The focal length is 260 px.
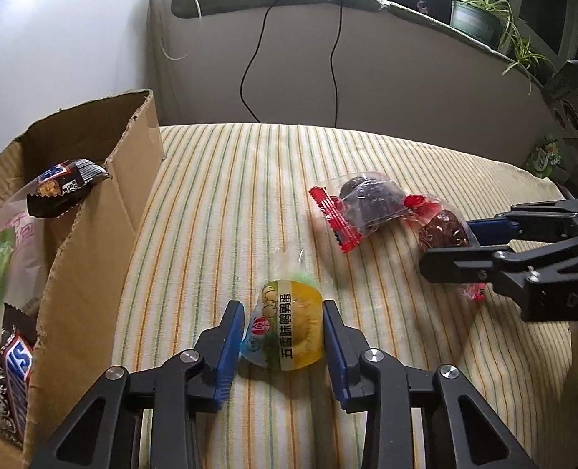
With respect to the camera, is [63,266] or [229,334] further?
[229,334]

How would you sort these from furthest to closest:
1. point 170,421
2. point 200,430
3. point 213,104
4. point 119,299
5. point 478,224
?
point 213,104 > point 478,224 > point 119,299 > point 200,430 > point 170,421

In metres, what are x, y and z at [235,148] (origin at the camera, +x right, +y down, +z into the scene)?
(-0.046, -0.075, 0.211)

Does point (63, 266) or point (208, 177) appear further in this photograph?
point (208, 177)

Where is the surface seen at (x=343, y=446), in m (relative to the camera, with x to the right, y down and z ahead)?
(0.025, 0.092, 0.082)

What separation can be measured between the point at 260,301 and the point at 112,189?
0.089 m

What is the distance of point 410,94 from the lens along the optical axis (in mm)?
482

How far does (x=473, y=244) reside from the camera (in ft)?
0.421

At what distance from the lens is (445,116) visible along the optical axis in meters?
0.518

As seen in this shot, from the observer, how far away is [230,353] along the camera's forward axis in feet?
0.274

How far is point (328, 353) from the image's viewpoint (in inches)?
3.67

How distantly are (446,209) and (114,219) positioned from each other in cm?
18.8

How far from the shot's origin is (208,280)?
0.131 meters

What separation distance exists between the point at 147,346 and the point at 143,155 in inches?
4.62

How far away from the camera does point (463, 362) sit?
110mm

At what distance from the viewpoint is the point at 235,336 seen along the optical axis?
0.311 feet

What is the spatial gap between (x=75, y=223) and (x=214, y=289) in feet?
0.253

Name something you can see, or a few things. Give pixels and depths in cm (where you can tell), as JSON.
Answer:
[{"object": "green packet", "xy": [546, 159]}, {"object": "yellow egg snack packet", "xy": [287, 328], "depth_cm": 10.2}, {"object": "cardboard box", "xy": [78, 257], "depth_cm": 7.2}]
